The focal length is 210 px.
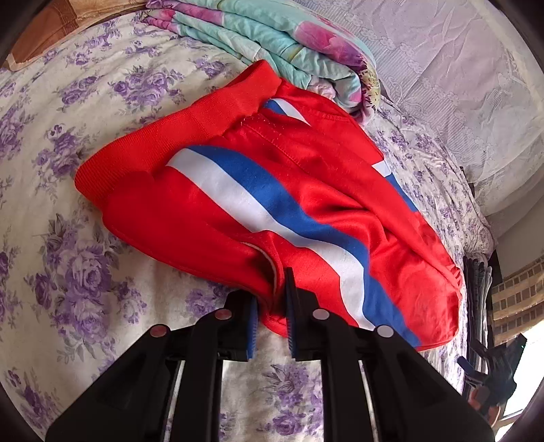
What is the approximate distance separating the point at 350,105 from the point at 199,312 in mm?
290

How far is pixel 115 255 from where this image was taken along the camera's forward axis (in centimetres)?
8.7

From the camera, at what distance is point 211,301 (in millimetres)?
104

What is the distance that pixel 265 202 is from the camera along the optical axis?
0.120 metres

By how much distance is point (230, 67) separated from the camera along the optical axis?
0.202 m

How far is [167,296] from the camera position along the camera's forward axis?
0.094 meters

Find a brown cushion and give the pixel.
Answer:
(51,30)

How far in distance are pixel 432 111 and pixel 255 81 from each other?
0.640 meters

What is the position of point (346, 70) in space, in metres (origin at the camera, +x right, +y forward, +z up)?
(0.097, 0.202, 0.195)

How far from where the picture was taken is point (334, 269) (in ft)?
0.437

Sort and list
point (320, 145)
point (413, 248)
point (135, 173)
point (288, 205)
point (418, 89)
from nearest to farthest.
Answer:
point (135, 173)
point (288, 205)
point (320, 145)
point (413, 248)
point (418, 89)

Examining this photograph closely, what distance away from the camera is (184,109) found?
0.121 m

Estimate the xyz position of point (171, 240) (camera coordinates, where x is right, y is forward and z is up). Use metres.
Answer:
(-0.043, 0.084, -0.007)

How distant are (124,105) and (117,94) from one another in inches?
0.73

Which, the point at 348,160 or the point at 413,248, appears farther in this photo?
the point at 413,248

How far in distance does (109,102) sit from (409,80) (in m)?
0.731

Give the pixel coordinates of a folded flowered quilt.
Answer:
[272,40]

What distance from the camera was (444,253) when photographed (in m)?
0.313

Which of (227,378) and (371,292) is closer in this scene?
(227,378)
